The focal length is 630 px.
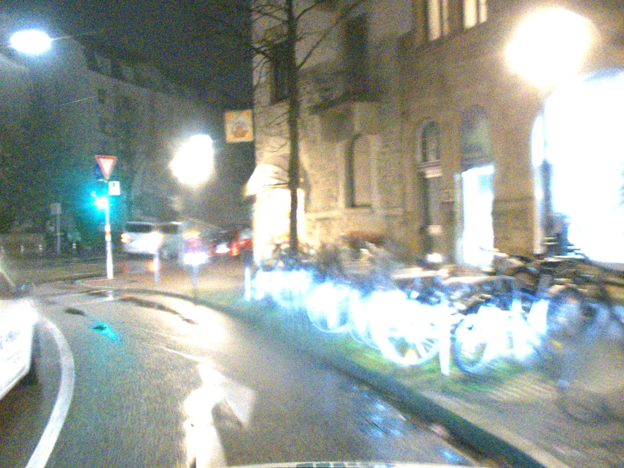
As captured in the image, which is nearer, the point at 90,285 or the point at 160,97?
the point at 90,285

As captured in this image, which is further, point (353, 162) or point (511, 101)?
point (353, 162)

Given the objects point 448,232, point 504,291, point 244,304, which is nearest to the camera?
point 504,291

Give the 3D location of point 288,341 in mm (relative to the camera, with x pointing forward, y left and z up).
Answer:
(8964, 336, -1451)

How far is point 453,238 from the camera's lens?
46.7 feet

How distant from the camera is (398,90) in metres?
15.9

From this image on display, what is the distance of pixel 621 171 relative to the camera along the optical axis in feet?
33.9

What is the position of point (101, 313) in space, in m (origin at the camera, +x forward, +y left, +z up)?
(12.13, 4.04, -1.46)

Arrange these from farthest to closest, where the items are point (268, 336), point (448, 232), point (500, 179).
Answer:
point (448, 232), point (500, 179), point (268, 336)

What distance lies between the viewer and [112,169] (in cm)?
2075

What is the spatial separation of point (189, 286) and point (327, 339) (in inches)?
356

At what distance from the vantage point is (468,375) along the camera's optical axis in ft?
20.4

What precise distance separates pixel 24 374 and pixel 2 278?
86cm

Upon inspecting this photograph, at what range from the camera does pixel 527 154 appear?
12.2 m

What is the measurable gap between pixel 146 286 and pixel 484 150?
9189 millimetres

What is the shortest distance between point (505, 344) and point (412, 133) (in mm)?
9947

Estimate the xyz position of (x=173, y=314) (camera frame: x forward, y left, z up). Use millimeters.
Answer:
(11602, 2545, -1402)

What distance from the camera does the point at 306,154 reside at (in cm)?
1938

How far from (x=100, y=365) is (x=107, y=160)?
1457cm

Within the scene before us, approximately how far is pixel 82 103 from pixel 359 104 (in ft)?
170

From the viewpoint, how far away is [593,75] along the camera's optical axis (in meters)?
11.0

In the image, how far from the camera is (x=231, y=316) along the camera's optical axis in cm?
1155
